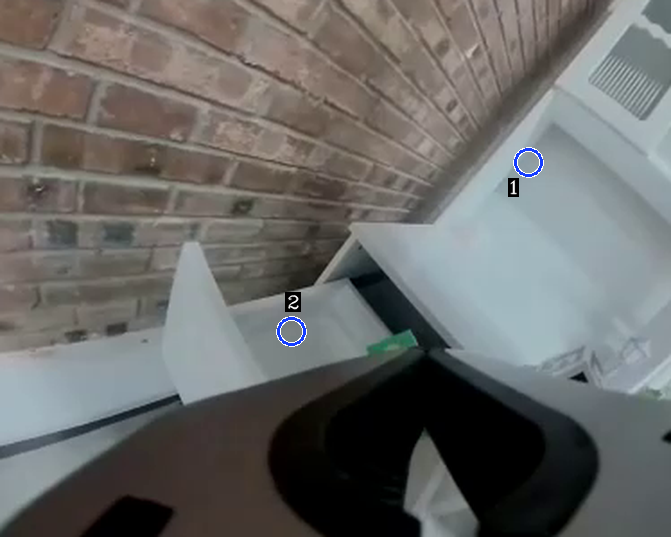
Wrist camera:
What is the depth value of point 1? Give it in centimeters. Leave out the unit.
70.3
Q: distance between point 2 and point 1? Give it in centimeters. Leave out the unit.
87.1
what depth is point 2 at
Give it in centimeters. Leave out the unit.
49.4
